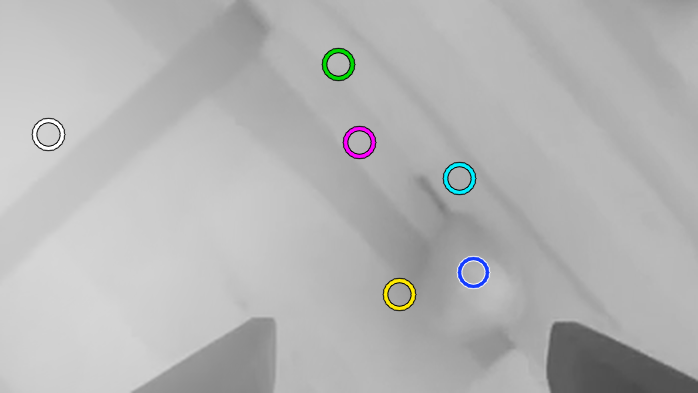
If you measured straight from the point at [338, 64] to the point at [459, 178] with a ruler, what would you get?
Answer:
The distance is about 5.2 cm.
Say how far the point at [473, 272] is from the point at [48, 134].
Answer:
About 14.4 cm.
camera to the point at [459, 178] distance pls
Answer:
I'd estimate 20.4 cm.
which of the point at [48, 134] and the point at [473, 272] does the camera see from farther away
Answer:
It's the point at [48, 134].
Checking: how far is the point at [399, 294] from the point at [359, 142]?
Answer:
Best guess: 5.0 cm.
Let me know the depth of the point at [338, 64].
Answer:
20.7 cm, roughly.
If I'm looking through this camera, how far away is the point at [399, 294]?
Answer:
It's 20.6 cm away.
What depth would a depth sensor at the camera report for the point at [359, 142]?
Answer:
20.7 cm or so.
